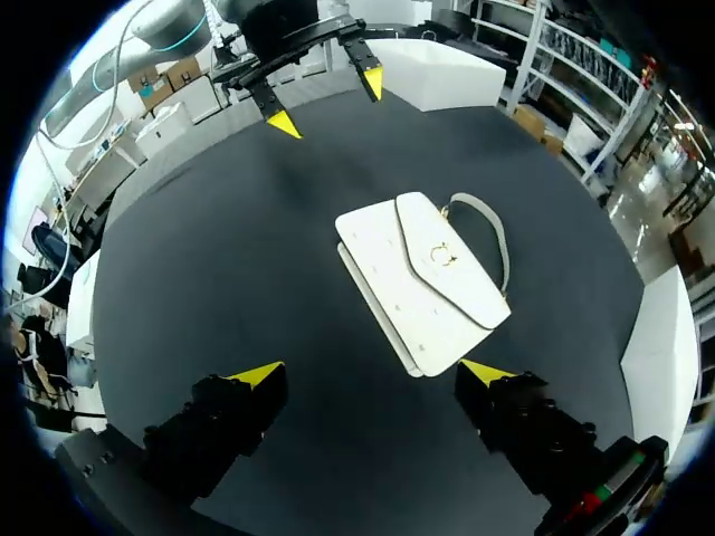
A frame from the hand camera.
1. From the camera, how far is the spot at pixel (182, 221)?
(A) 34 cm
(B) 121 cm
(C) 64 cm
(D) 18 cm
A
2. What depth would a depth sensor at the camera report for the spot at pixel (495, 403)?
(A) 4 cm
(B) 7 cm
B
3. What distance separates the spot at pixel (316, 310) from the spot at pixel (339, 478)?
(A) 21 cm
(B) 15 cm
A
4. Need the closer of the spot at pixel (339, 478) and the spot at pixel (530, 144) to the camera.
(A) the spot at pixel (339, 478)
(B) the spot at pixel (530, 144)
A
